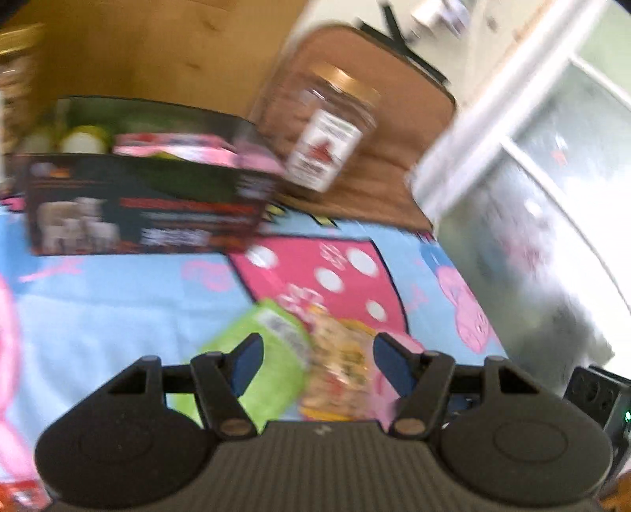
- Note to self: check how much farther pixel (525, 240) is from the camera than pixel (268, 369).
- 10.4 inches
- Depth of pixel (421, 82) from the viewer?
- 15.0 inches
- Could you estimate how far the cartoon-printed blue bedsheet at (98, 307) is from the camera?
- 5.8 inches
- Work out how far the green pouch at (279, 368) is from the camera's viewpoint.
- 7.2 inches
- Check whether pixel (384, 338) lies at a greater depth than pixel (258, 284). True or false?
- false
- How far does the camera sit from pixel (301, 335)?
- 8.2 inches
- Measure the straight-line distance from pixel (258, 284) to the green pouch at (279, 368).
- 2.9 inches
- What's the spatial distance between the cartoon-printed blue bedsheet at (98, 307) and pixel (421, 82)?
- 19.8 inches
